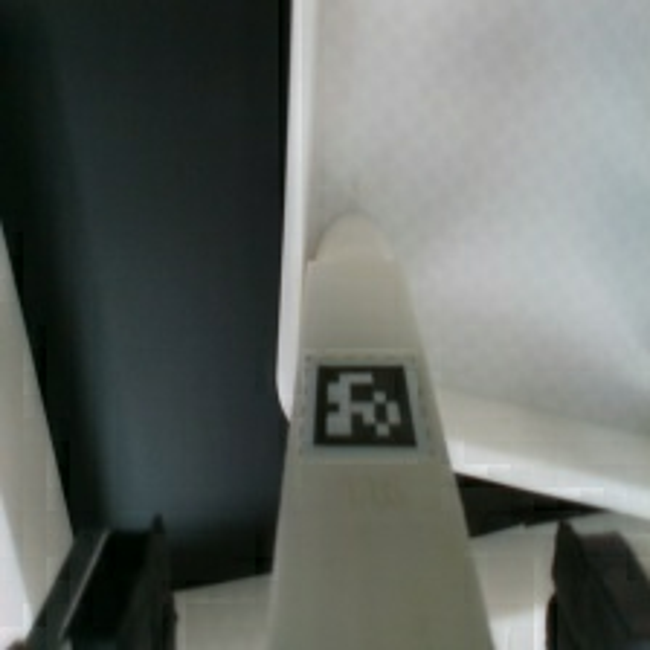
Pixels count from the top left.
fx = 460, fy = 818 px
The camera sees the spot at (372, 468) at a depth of 0.08 meters.
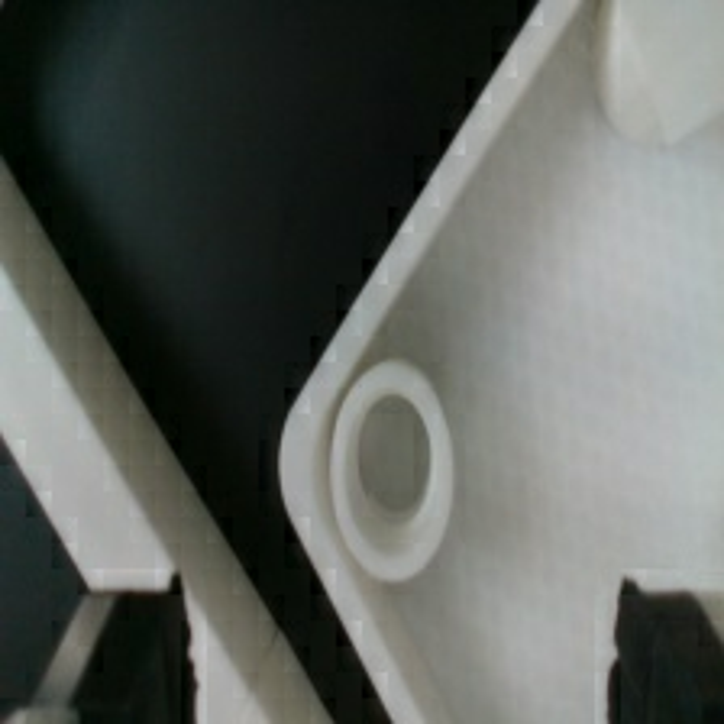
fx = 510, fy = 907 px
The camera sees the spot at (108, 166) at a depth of 0.17 meters.
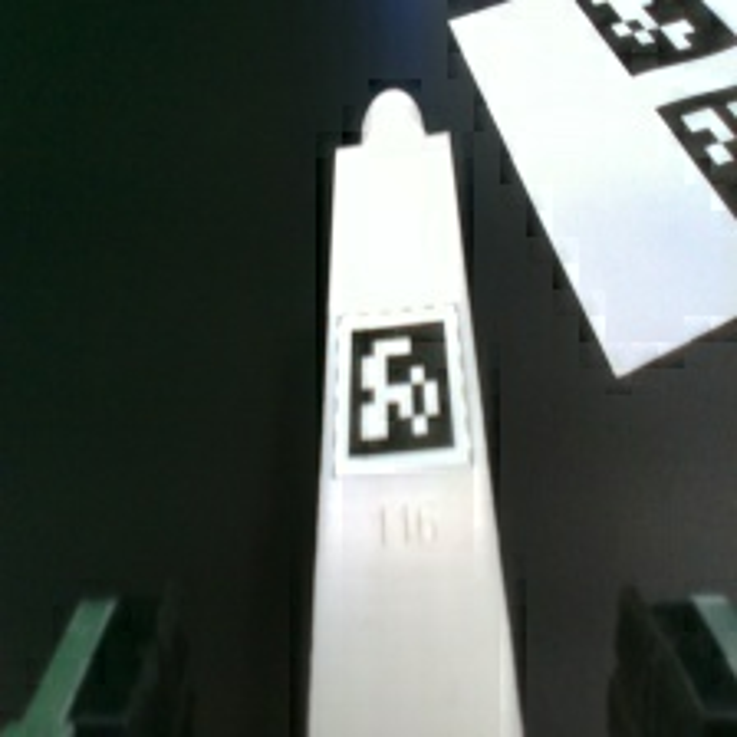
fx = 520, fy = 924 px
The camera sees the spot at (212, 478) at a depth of 0.14 meters.
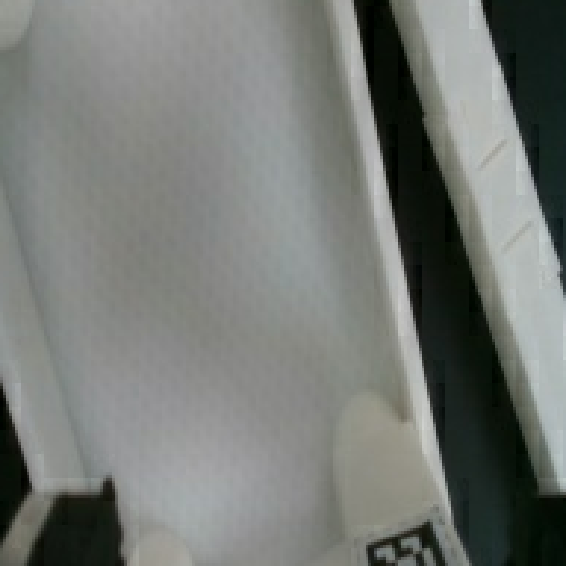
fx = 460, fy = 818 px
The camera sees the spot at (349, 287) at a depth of 0.21 meters.
